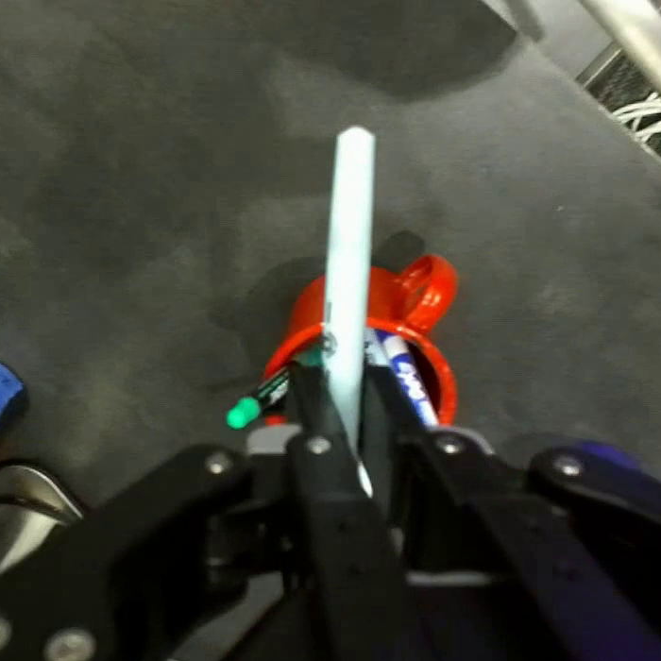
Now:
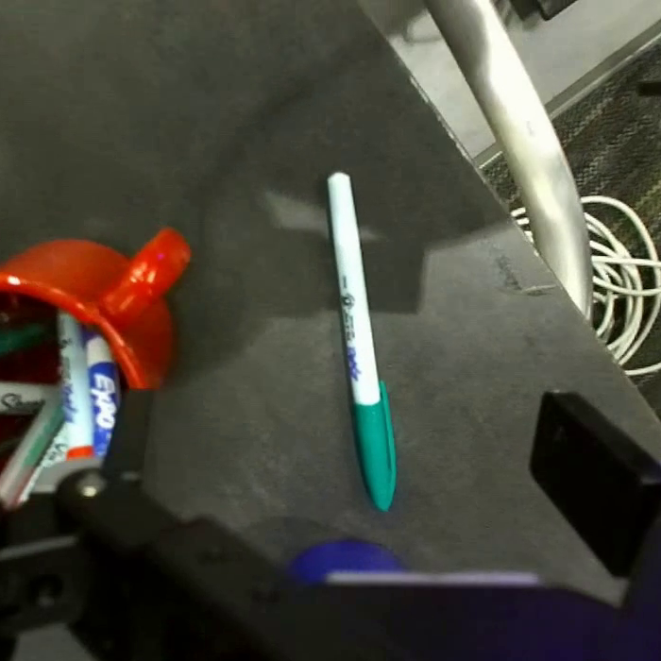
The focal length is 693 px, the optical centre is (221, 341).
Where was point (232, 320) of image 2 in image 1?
[470, 300]
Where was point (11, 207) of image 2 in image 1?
[297, 250]
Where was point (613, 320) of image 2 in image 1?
out of view
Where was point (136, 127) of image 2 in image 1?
[384, 180]
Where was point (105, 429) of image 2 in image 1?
[417, 399]
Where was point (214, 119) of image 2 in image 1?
[443, 162]
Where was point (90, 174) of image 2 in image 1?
hidden
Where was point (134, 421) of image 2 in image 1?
on the gripper
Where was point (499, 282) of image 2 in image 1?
out of view
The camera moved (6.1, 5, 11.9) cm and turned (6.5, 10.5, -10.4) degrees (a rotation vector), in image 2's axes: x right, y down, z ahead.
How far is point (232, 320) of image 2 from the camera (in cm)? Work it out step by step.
Match in image 1: (470, 300)
Lens distortion: small
Corrected for the turn = (470, 300) rotated by (-6.5, -10.5, 10.4) degrees = (331, 411)
Parallax in x = 331 - 232 = 99 px
Pixels from centre = 331 - 221 = 110 px
Depth = (focal length * move right - pixels from centre * move ahead) / parallax = (693 * 6.1 - 110 * 11.9) / 99 = (4227.3 - 1309) / 99 = 2918.3 / 99 = 29.5 cm
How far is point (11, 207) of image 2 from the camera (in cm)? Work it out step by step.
Match in image 1: (297, 250)
Lens distortion: small
Corrected for the turn = (297, 250) rotated by (-6.5, -10.5, 10.4) degrees = (178, 333)
Parallax in x = 178 - 11 = 167 px
Pixels from centre = 178 - 221 = -43 px
Depth = (focal length * move right - pixels from centre * move ahead) / parallax = (693 * 6.1 - (-43) * 11.9) / 167 = (4227.3 - (-511.7)) / 167 = 4739 / 167 = 28.4 cm
